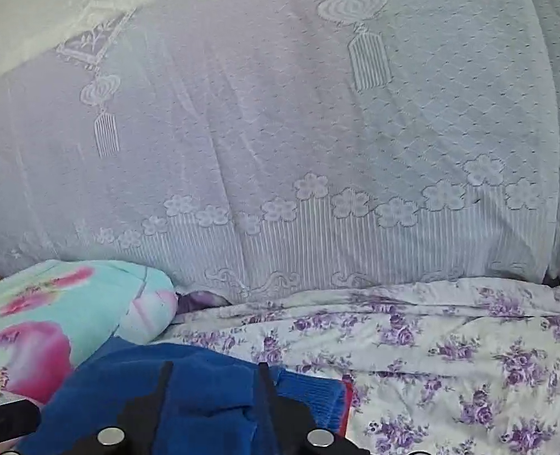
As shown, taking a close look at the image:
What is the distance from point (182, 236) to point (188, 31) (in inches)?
13.66

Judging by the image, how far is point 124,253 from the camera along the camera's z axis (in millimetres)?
586

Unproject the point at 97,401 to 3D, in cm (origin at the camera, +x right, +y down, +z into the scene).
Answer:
(-11.9, 11.4, 18.2)

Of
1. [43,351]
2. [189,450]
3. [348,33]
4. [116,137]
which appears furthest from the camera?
[116,137]

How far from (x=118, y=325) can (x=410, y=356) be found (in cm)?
39.6

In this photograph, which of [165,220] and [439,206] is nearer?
[439,206]

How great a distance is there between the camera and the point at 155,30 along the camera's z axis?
1.616 ft

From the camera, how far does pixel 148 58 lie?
0.505 meters

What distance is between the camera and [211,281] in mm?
567

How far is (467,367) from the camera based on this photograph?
0.311 meters

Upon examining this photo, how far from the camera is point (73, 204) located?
0.599m

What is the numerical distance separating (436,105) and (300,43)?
7.86 inches

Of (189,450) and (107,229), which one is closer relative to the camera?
(189,450)

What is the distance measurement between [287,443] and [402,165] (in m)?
0.379

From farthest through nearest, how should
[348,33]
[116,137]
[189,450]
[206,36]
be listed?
[116,137], [206,36], [348,33], [189,450]

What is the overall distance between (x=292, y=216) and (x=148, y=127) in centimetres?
28.1

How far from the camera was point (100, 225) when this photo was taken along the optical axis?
589 millimetres

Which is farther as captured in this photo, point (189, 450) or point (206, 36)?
point (206, 36)

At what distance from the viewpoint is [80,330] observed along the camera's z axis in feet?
1.284

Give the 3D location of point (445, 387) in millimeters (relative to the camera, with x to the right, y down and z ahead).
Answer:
(187, 160, 310)

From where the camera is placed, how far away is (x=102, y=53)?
1.710 feet

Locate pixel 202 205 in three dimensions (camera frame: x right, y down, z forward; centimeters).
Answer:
(-12.1, -3.6, 52.9)

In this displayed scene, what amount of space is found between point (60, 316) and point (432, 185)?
51.7 centimetres
